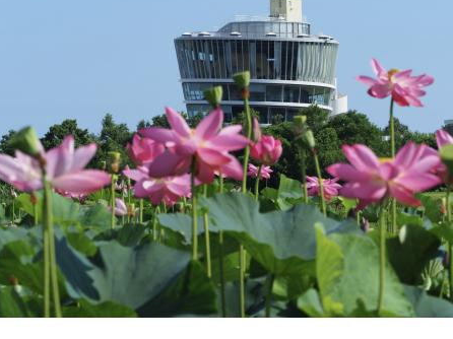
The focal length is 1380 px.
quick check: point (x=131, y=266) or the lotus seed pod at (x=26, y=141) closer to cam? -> lotus seed pod at (x=26, y=141)
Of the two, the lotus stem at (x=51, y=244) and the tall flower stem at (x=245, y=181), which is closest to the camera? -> lotus stem
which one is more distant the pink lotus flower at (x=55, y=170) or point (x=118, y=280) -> point (x=118, y=280)
